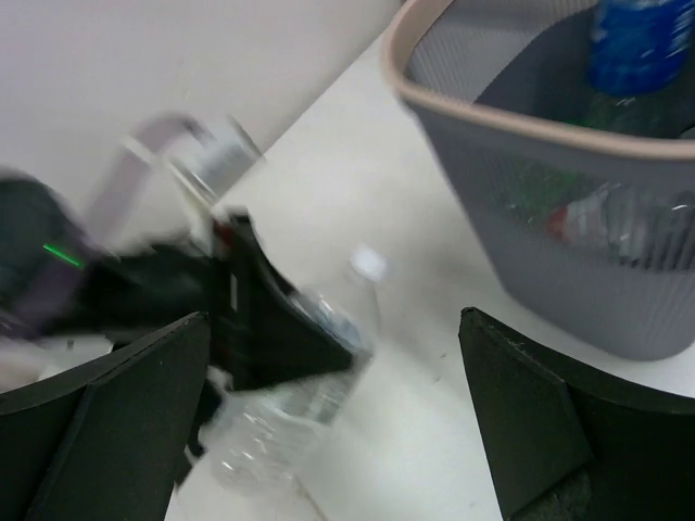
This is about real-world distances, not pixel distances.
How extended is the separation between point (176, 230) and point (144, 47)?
1.005 feet

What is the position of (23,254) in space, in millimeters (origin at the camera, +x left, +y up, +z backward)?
(138, 4, -180)

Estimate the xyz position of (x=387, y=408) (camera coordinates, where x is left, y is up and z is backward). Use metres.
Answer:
(-0.040, -0.157, -0.463)

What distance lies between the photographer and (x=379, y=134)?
27.54 inches

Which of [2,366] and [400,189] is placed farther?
[2,366]

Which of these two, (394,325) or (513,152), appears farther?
(394,325)

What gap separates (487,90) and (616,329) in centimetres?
22.0

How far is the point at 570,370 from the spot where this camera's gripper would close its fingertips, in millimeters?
79

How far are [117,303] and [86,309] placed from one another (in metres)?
0.02

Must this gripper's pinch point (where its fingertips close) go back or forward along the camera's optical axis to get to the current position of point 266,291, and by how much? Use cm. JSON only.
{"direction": "forward", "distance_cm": 11.1}

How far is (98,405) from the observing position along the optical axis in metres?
0.08

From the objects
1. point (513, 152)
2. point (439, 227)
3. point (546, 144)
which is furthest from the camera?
point (439, 227)

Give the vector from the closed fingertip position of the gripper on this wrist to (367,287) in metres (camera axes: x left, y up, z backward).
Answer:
(-0.019, 0.001, -0.178)

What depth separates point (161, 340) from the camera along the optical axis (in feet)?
0.37

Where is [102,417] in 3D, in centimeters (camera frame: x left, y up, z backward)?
(4.9, -3.1, -8.5)

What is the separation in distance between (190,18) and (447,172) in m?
0.58

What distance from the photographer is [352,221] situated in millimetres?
625

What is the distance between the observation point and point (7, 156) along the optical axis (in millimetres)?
598

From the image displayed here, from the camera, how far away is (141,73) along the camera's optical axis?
2.149 ft

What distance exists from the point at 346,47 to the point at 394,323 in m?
0.60

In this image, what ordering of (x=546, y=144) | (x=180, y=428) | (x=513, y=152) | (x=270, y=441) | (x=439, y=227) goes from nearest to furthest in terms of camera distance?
(x=180, y=428)
(x=546, y=144)
(x=513, y=152)
(x=270, y=441)
(x=439, y=227)

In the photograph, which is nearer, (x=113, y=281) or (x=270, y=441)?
(x=113, y=281)

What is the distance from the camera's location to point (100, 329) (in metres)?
0.25

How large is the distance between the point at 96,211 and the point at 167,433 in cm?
70.3

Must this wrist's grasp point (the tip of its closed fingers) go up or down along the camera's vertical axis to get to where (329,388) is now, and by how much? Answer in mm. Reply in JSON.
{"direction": "down", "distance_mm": 72}

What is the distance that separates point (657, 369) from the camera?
0.38 m

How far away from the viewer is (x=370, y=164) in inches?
26.45
